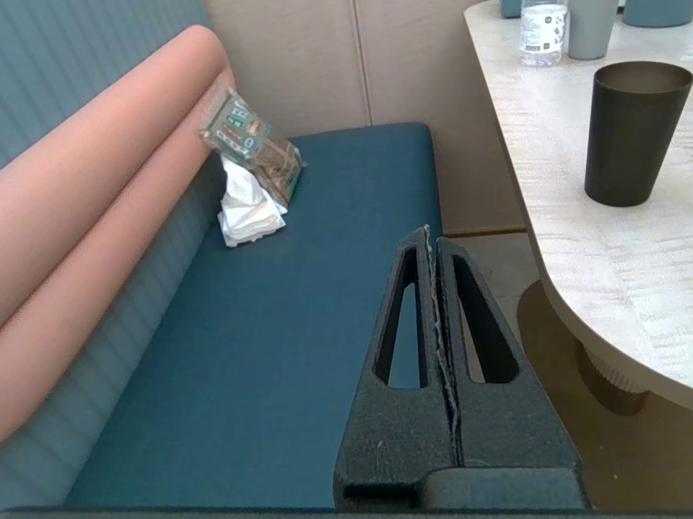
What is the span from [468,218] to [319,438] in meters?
1.296

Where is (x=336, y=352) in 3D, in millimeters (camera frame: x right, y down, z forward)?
(-14, 159, 804)

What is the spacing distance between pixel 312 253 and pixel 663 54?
0.754 metres

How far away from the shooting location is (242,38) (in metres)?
1.447

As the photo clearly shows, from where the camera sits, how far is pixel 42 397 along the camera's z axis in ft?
2.060

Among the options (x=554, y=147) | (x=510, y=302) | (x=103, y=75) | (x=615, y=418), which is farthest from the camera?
(x=510, y=302)

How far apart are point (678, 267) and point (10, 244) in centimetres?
72.2

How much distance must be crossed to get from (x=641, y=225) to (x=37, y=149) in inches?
30.23

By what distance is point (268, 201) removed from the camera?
1.138m

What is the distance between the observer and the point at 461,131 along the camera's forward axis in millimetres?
1570

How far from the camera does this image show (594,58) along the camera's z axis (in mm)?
772

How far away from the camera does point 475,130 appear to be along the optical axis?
1.561m

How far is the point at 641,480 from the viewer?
3.101ft

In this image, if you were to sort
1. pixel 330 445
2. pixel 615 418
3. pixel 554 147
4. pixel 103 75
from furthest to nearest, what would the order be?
pixel 615 418, pixel 103 75, pixel 330 445, pixel 554 147

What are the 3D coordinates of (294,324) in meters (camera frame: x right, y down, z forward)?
(-0.091, 0.119, 0.880)

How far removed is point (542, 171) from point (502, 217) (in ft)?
4.343

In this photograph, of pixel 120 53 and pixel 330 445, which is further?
pixel 120 53

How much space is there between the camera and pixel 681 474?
934 millimetres

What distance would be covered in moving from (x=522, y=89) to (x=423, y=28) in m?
0.774

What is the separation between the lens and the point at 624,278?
366mm

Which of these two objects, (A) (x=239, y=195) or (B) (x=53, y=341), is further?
(A) (x=239, y=195)

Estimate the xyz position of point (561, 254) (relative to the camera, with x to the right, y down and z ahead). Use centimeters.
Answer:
(19.4, -0.5, 40.1)

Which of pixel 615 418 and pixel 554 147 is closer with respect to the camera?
pixel 554 147
